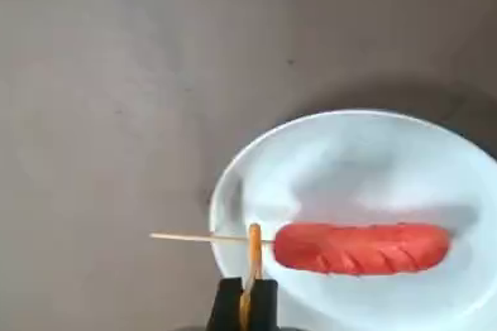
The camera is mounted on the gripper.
Input: What's the minimum gripper opening that fits around the small red sausage?
Output: Best guess: 2.7cm.
Input: Between the brush and the small red sausage, what's closest to the camera?
Output: That would be the brush.
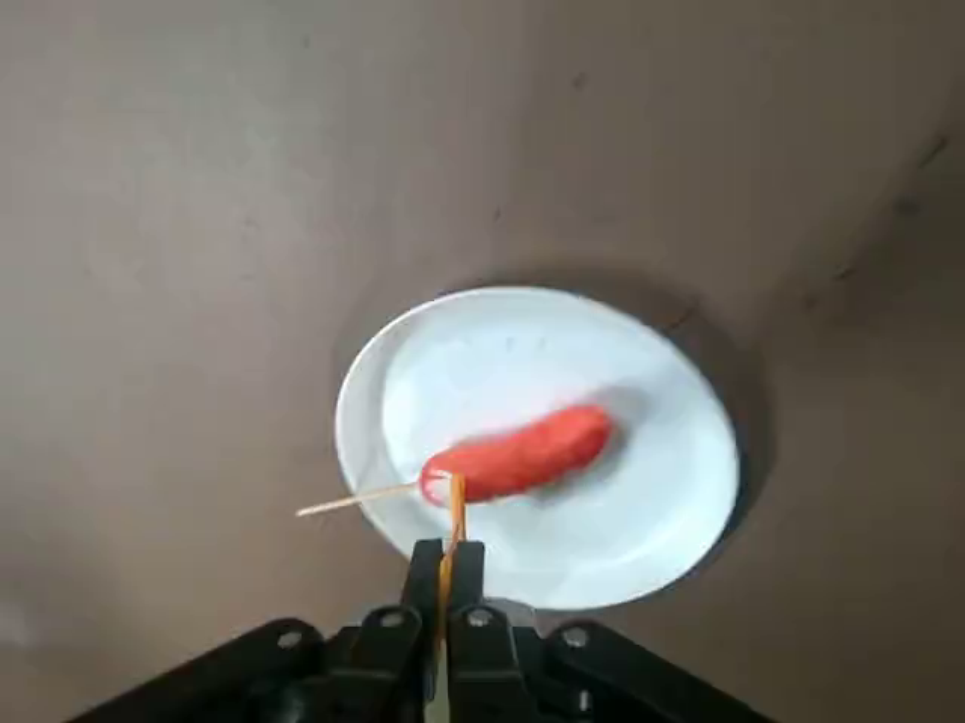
Input: What's the minimum gripper opening that fits around the red sausage?
Output: Best guess: 3.0cm.
